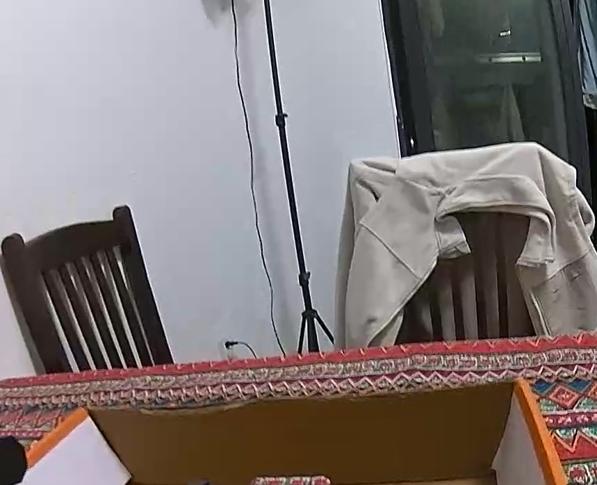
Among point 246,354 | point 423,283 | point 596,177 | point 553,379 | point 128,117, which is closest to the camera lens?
point 553,379

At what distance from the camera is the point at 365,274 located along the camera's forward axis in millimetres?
1083

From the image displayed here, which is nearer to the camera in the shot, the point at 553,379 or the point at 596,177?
the point at 553,379

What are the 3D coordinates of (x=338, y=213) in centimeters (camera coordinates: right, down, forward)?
(13.6, -10.2, 181.7)

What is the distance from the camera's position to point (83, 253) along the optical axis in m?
1.03

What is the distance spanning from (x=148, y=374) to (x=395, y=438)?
0.42 meters

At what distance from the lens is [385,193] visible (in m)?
1.09

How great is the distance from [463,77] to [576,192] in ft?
3.35

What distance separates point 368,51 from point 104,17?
944mm

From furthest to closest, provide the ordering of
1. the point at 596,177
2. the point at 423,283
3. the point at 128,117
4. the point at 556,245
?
the point at 596,177 → the point at 128,117 → the point at 423,283 → the point at 556,245

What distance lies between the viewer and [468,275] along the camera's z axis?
107.0 centimetres

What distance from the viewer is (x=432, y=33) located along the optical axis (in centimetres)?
182.3

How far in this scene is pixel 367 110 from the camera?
1795mm

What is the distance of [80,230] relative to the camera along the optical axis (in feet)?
3.39

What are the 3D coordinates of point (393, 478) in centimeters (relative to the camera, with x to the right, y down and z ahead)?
(6.2, 15.7, 31.5)

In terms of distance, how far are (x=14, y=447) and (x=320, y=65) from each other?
5.780 feet

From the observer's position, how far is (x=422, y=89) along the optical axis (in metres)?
1.83

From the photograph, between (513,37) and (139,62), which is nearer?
(139,62)

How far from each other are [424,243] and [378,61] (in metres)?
0.98

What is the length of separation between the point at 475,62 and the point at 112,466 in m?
1.88

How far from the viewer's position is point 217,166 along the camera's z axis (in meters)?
1.65

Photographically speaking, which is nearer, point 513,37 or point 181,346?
point 181,346

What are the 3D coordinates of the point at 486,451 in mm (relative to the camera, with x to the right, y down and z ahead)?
(119, 132, 295)
